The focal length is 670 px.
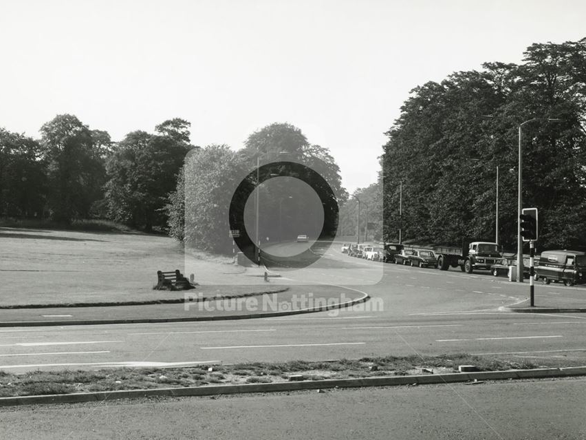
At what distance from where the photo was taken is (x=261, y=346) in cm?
1455

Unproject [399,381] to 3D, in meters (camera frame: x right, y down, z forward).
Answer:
(1.64, 2.47, 10.31)

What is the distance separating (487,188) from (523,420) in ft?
200

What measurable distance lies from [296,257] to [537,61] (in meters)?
30.5

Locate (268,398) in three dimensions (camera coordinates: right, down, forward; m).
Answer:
(-0.34, 2.45, 9.22)

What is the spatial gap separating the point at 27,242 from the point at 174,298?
1800 inches

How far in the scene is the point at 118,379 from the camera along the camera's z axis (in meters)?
9.71

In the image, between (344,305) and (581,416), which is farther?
(344,305)

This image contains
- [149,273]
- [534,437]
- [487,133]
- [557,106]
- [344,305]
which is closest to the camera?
[534,437]

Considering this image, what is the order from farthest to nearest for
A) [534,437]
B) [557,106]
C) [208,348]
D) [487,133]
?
1. [487,133]
2. [557,106]
3. [208,348]
4. [534,437]

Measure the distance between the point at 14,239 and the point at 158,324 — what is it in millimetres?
55050

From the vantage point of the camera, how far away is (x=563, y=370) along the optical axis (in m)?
11.3

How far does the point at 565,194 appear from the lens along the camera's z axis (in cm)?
5772

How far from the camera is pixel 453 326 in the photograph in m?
19.4

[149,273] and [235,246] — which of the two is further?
[235,246]

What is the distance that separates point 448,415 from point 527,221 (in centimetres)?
1925

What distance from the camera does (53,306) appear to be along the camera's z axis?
955 inches

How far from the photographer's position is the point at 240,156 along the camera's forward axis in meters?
64.6

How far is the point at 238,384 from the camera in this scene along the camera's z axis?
31.7ft

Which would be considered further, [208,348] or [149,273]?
[149,273]

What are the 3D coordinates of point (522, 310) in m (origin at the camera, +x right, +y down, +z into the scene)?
(8.40, 3.33, 24.72)

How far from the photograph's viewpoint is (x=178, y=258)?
6249cm

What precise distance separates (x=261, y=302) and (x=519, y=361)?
16351 millimetres
